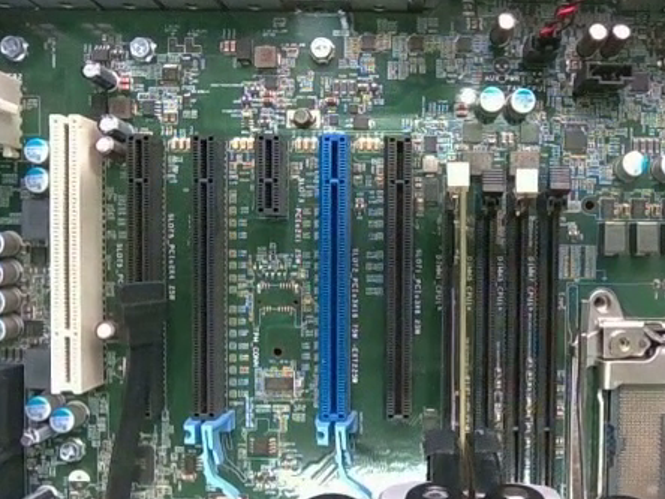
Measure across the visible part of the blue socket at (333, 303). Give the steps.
Actual size ≈ 9.6 cm
Opposite edges: (333, 132), (333, 436)
Apparent size = 436 - 132 = 304 px
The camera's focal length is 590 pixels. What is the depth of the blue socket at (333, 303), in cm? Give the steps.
Depth = focal length * actual size / apparent size = 590 * 9.6 / 304 = 18.6 cm
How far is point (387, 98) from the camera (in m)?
0.193
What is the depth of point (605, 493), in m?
0.194
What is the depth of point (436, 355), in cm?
19.4
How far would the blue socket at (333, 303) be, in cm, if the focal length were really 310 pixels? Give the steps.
Depth = focal length * actual size / apparent size = 310 * 9.6 / 304 = 9.8 cm
